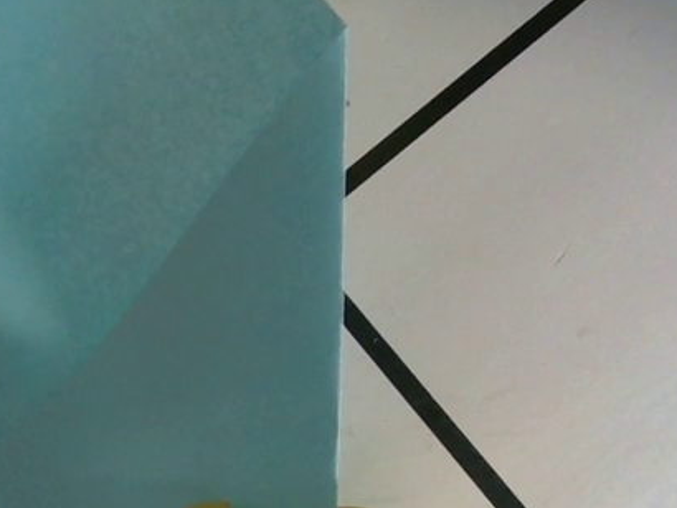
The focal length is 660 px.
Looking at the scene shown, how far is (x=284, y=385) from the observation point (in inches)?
4.24

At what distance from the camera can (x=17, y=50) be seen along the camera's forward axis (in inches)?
4.80

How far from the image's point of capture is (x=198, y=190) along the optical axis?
113 mm

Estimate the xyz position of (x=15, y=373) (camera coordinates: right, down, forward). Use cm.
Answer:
(-5.9, 2.2, 11.4)

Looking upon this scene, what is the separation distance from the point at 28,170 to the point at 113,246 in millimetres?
23

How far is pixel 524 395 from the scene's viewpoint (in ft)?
0.374

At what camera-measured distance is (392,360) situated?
4.58 inches

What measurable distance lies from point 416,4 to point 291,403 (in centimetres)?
7.9

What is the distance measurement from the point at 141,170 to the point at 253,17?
36mm

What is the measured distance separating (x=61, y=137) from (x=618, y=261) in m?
0.102

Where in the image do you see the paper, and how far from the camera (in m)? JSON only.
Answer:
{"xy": [75, 231], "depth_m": 0.115}

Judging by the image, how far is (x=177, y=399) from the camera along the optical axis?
0.107m

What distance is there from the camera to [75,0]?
120 mm

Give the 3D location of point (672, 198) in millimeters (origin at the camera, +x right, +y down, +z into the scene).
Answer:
(57, -9, 119)

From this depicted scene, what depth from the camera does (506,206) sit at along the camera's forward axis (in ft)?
0.396
